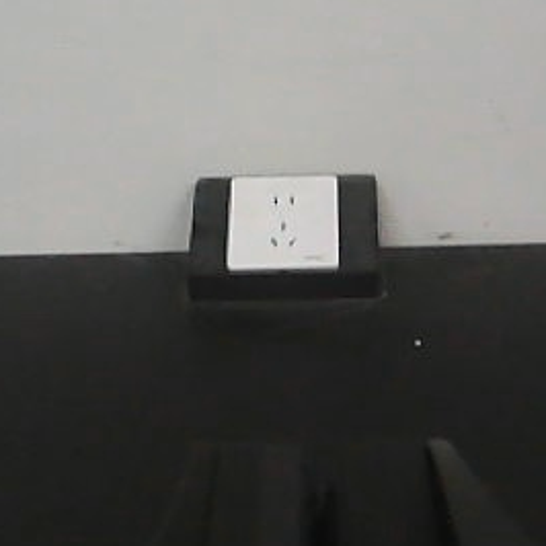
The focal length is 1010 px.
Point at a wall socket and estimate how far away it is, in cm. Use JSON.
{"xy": [282, 216], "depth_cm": 78.4}
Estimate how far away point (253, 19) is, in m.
0.762
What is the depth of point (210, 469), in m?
0.107
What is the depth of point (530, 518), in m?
0.554
